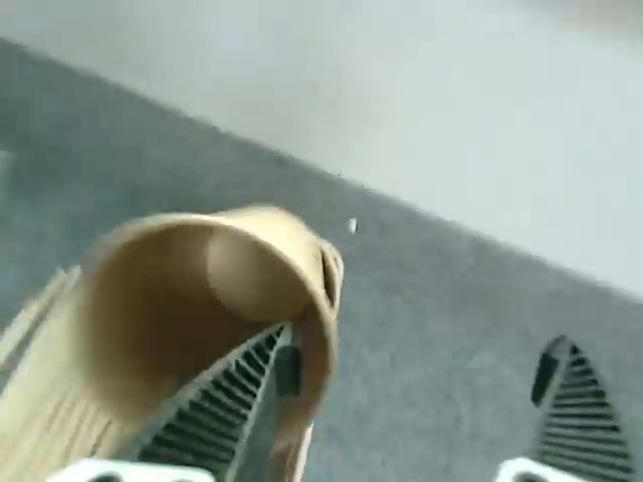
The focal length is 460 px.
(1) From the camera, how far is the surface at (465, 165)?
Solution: 44.0 cm
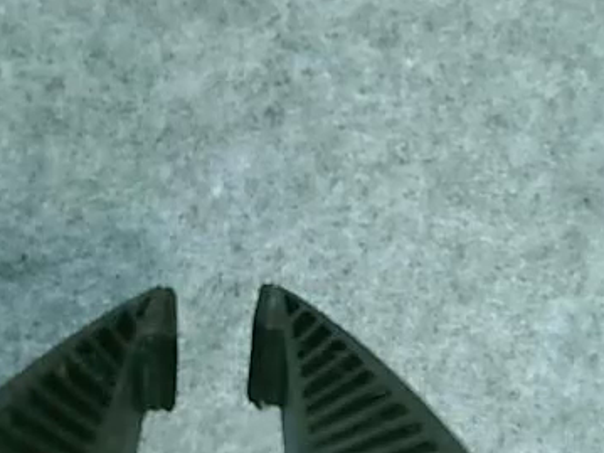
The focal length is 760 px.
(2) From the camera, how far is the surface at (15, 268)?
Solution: 14.5 cm
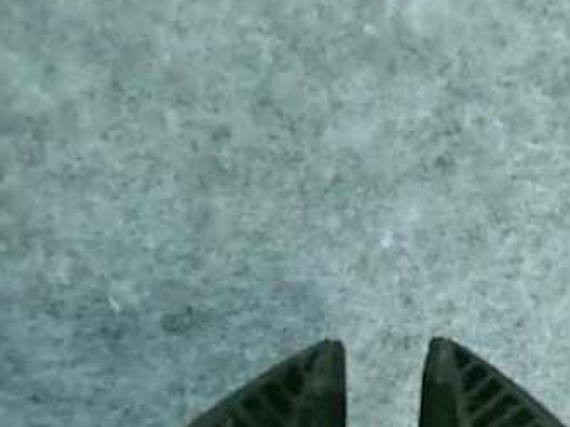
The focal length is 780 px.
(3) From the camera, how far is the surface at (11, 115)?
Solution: 15.2 cm
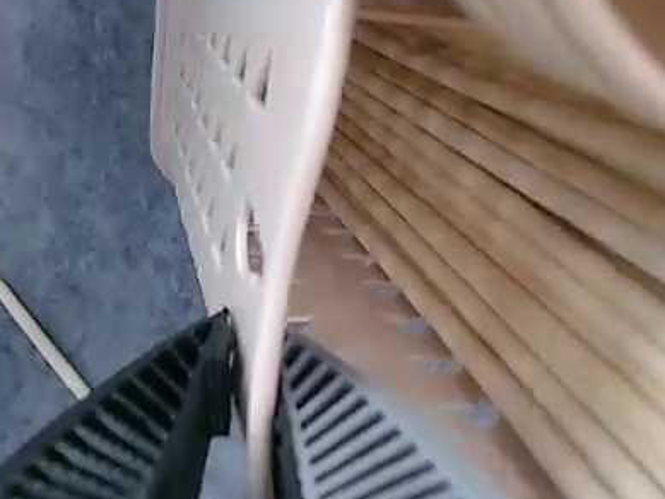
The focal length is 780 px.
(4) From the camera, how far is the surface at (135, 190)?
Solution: 27.7 cm
